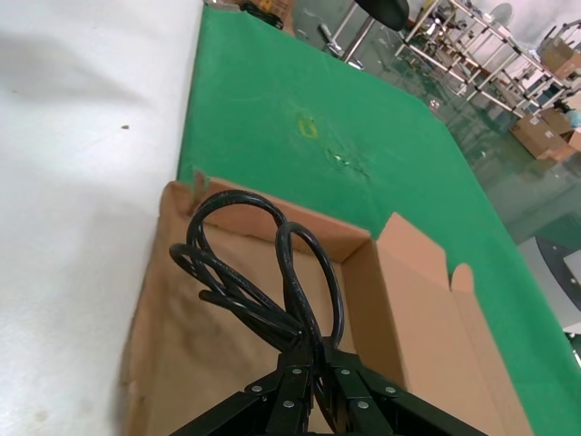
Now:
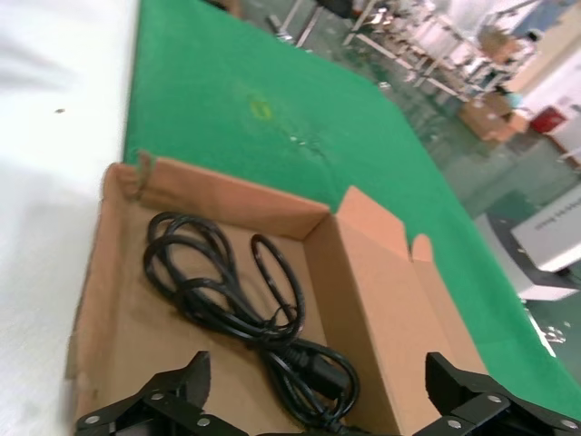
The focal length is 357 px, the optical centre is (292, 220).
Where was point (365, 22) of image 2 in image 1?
[418, 32]
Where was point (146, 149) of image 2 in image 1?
[199, 167]
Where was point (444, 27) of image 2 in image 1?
[501, 39]
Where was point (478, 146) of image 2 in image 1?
[532, 165]
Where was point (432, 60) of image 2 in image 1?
[487, 73]
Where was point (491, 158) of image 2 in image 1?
[545, 178]
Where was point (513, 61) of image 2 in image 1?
[577, 76]
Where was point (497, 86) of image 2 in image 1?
[557, 102]
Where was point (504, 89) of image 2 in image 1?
[564, 106]
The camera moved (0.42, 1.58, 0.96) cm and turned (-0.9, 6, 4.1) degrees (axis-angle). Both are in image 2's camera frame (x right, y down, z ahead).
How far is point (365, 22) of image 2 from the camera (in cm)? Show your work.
Same point in image 1: (418, 32)
Lens distortion: small
Corrected for the turn = (418, 32) rotated by (0.9, -6, -4.1) degrees = (365, 23)
Parallax in y = 23 − 22 = 1 px, too small to triangulate
Depth by eye ≈ 430.9 cm
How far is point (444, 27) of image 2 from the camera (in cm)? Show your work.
Same point in image 1: (501, 39)
Lens distortion: small
Corrected for the turn = (501, 39) rotated by (0.9, -6, -4.1) degrees = (442, 29)
Parallax in x = 442 − 444 = -2 px, too small to triangulate
Depth by eye ≈ 436.1 cm
